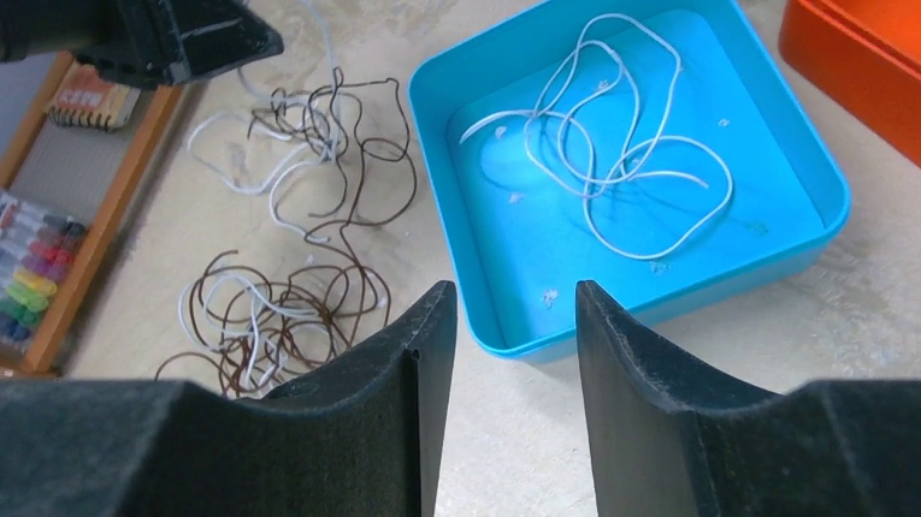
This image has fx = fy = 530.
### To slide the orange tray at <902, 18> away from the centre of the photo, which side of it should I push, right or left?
left

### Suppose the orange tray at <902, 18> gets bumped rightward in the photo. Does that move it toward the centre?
no

